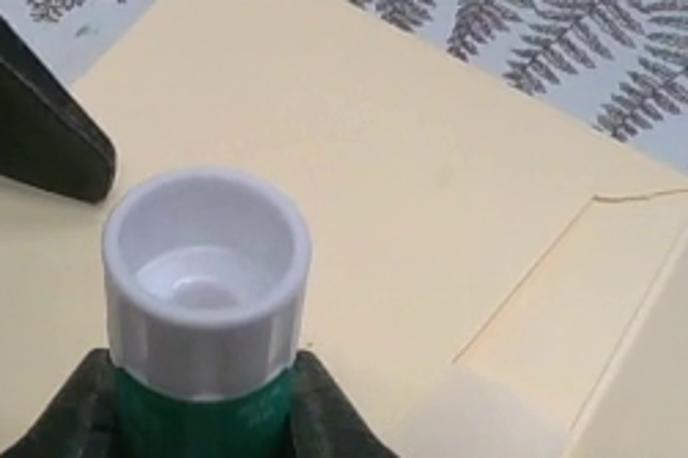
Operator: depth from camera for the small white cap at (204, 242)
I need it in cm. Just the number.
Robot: 10.4
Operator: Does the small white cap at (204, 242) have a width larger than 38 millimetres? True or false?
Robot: false
